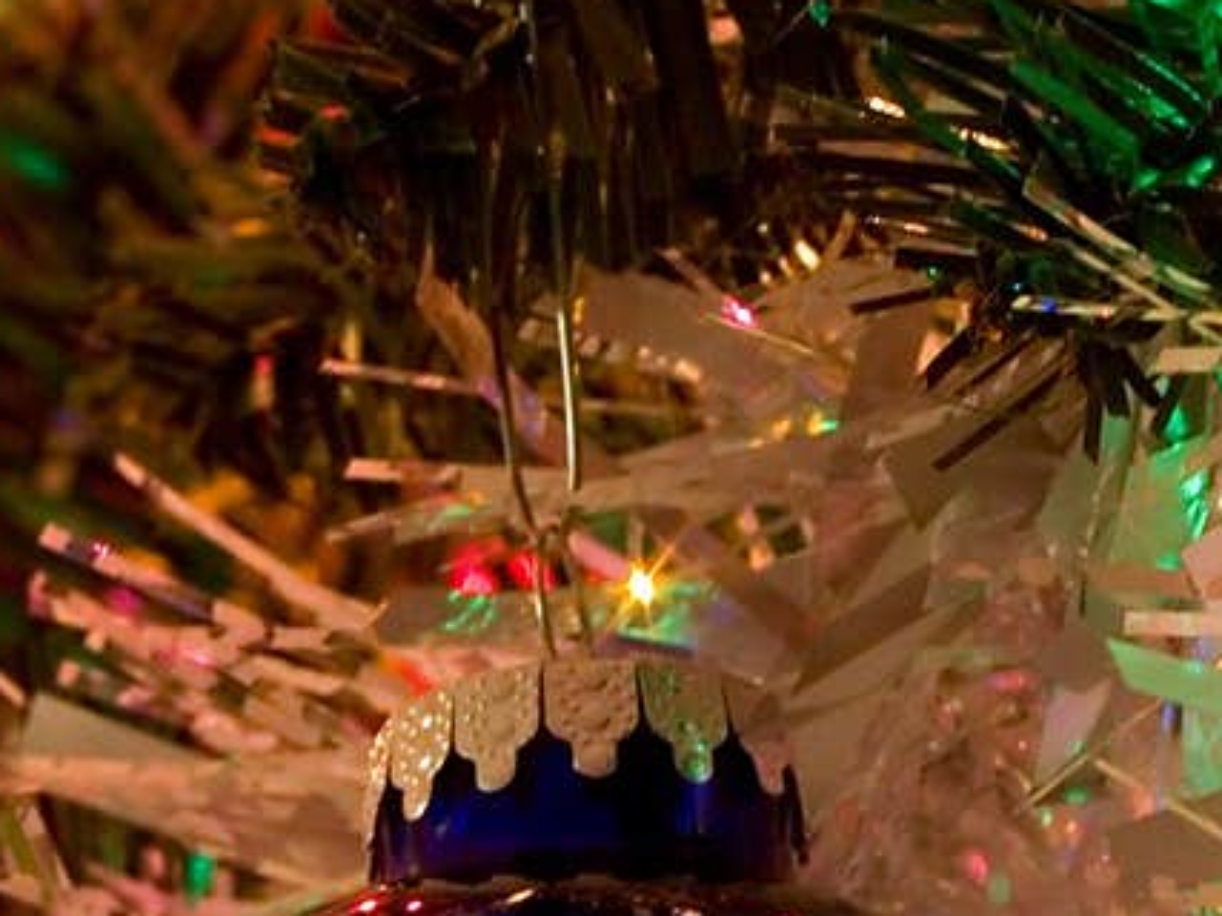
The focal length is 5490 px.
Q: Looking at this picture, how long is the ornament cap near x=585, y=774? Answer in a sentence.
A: It comes to about 2.1 cm.
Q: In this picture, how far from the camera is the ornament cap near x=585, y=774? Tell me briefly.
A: 26.9 cm.
